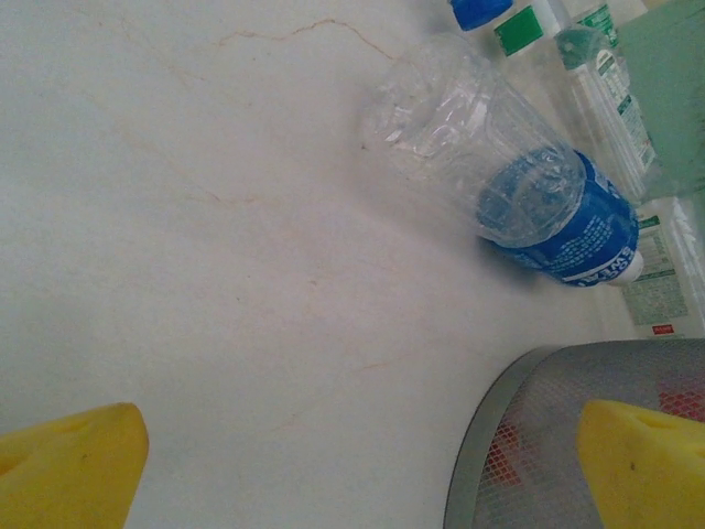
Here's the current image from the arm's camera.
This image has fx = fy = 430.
Query: Distance from point <75, 162> to point <615, 190> (inches)?
Result: Approx. 9.6 inches
Query: Camera-to-point <75, 162> range (inches)?
Result: Approx. 5.5 inches
Query: What's the depth of point <332, 331> in this frame (inches)?
Result: Approx. 7.3 inches
Query: Camera-wise, point <247, 101> or point <615, 190>, which is closer?
Result: Point <247, 101>
